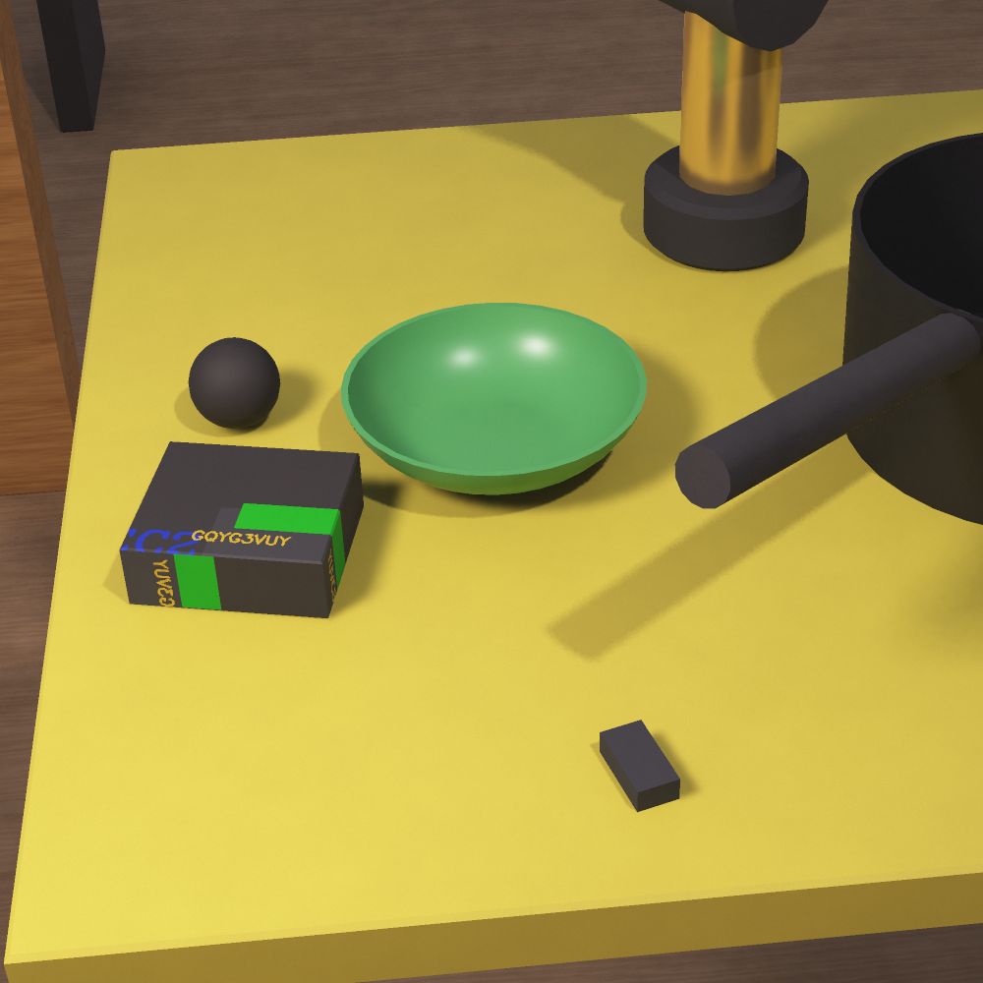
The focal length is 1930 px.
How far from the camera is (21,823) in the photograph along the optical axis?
1.925m

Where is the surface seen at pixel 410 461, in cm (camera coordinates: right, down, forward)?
(-3.3, -1.2, 77.3)

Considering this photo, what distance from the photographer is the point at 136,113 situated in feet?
10.403

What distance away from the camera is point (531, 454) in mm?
822

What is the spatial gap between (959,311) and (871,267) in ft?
0.156

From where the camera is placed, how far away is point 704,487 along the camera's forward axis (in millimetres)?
623

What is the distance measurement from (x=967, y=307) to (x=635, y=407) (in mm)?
197

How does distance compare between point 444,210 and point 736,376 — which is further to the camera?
point 444,210

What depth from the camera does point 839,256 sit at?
952 millimetres

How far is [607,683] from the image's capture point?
2.343 ft

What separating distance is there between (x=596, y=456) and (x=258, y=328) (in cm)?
21.4

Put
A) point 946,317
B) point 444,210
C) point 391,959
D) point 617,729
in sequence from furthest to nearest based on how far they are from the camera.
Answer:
point 444,210 → point 946,317 → point 617,729 → point 391,959

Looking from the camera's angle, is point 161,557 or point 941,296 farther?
point 941,296

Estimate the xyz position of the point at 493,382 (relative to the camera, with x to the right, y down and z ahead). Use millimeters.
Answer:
(1, -49, 862)

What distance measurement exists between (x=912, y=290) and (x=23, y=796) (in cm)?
141.9

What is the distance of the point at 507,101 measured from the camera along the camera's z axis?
10.385 feet

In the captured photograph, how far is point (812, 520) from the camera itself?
787 millimetres
